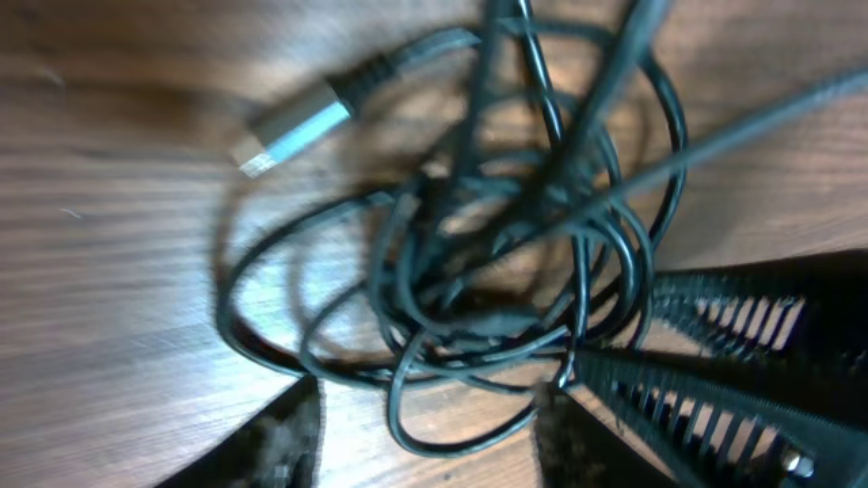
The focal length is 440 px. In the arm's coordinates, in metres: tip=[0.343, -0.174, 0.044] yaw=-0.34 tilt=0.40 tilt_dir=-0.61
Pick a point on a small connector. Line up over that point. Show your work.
Small connector: pixel (312, 114)
Where the gripper would land: (375, 283)
Offset right in the image ≈ -0.011 m
Offset up in the image ≈ 0.050 m
Image right, in the arm's axes = (cos(yaw), sin(yaw)) = (cos(-0.34), sin(-0.34)) = (0.943, -0.333)
Image up, in the arm's axes = (-sin(yaw), cos(yaw)) = (0.333, 0.943)
Move = offset right × image right + offset up × image up = -0.011 × (0.943, -0.333) + 0.050 × (0.333, 0.943) = (0.006, 0.051) m
Goal = tip + move = (0.343, -0.174) + (0.006, 0.051) = (0.349, -0.123) m
Distance to move = √(0.006² + 0.051²) = 0.051 m
Lined up to begin with (within 0.02 m)? 0.051 ≥ 0.02, so no
